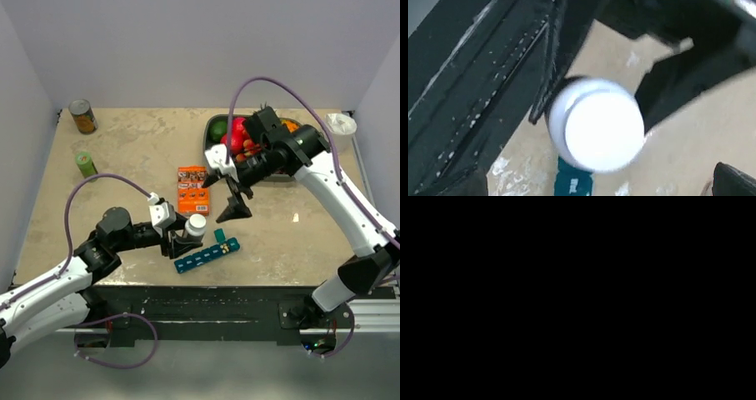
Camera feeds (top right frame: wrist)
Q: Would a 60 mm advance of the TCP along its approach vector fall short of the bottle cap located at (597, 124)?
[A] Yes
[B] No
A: [B]
